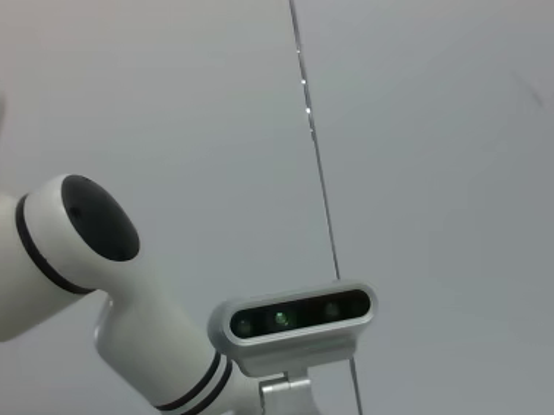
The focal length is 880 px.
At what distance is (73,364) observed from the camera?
83.1 cm

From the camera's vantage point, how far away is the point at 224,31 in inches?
33.54

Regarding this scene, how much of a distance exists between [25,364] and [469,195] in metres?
0.449

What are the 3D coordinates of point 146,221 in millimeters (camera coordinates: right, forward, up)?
(-122, 840, -13)

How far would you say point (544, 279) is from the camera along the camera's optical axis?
0.860 m

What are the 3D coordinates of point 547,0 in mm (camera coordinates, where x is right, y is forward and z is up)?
(265, 869, 202)

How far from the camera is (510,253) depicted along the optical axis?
33.82 inches

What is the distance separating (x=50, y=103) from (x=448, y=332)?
0.434 m

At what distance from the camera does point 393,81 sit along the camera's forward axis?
85.6 cm

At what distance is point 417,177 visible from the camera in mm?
855

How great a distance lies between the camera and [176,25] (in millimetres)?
850

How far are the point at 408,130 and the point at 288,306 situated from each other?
0.357 metres

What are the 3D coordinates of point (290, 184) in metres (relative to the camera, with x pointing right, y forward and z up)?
(0.013, 0.849, 0.022)

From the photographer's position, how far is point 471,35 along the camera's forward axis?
0.863m

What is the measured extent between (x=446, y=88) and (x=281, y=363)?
1.325 ft

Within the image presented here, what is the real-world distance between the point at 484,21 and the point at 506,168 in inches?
5.70

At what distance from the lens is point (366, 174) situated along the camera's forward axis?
852 mm

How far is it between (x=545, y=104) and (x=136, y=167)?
0.401 meters
